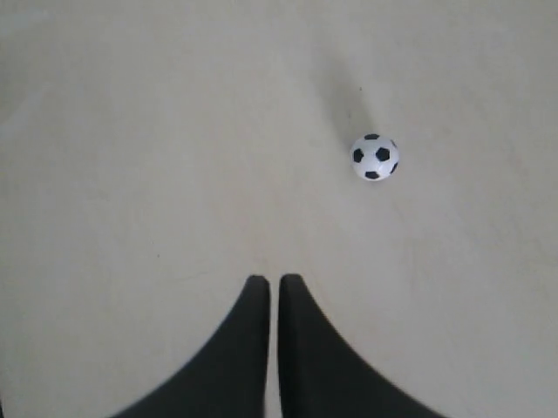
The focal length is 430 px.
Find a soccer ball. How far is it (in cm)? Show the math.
Position in the image: (375, 154)
Endpoints: (350, 157), (398, 157)
Span in pixels = 398 - 350 = 48 px
Physical span ≈ 3.4 cm
Depth = focal length × physical span / span in pixels = 430 × 3.4 / 48 = 30.5 cm
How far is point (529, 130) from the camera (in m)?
0.35
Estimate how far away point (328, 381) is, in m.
0.07
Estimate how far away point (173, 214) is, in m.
0.34
